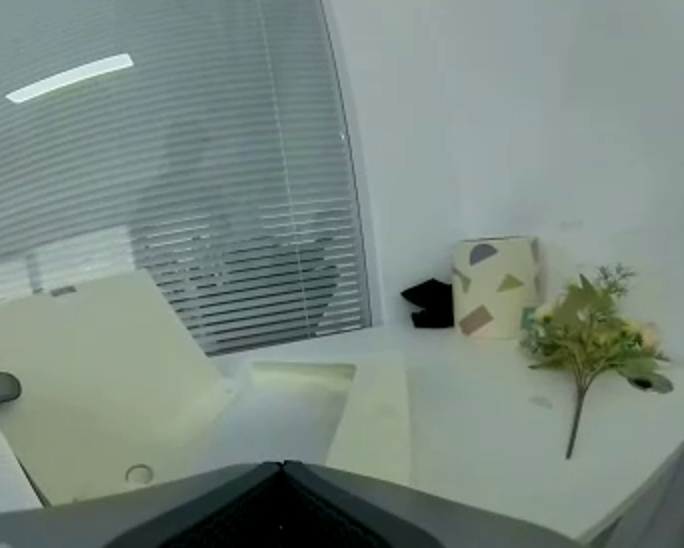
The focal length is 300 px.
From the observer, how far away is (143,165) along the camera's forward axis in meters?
0.590

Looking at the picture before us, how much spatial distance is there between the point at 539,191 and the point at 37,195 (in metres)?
1.112

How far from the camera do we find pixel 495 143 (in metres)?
0.647

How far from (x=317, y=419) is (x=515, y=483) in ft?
0.717

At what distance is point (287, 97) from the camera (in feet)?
2.206

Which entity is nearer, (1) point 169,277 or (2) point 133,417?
(2) point 133,417

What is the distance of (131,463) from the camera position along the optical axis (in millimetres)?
226

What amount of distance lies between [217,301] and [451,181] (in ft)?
2.101

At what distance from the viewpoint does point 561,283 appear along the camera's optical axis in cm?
53.4

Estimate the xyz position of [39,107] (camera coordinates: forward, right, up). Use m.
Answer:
(0.487, -0.717, 0.458)

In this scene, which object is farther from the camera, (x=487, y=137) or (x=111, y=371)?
(x=487, y=137)

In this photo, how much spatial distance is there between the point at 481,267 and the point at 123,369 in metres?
0.596

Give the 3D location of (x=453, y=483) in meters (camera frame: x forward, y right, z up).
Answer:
(0.220, 0.102, -0.174)

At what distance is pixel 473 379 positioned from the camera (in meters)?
0.410

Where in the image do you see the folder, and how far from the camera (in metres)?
(125, 369), 0.304 metres

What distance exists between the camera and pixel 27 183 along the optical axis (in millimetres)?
494

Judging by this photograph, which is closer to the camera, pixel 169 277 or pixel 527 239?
pixel 527 239

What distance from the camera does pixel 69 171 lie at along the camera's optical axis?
1.749 ft
